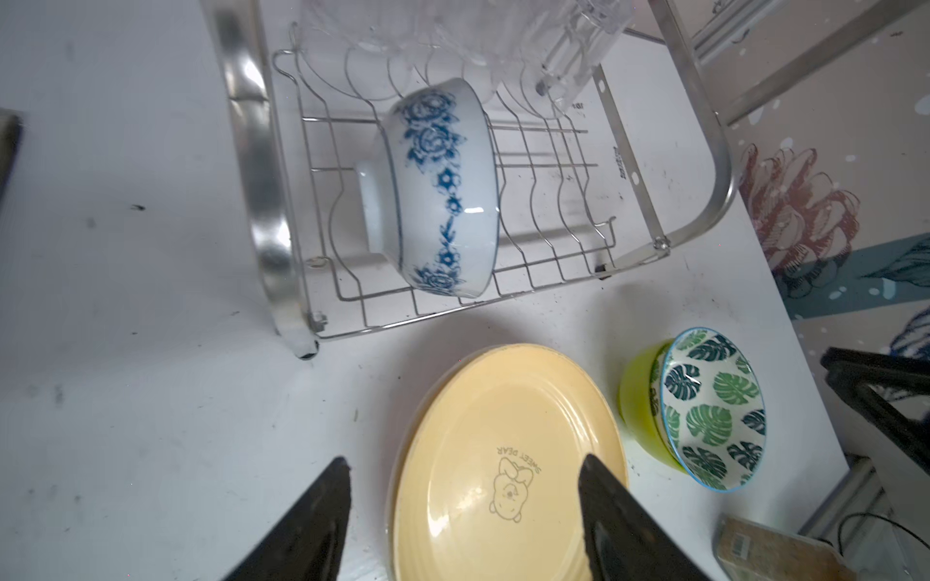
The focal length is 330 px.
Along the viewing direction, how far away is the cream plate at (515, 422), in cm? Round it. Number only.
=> 26
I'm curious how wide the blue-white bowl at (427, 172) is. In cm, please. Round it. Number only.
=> 7
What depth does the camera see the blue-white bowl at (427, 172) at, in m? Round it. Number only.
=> 0.14
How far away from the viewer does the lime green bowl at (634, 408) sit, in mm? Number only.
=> 300
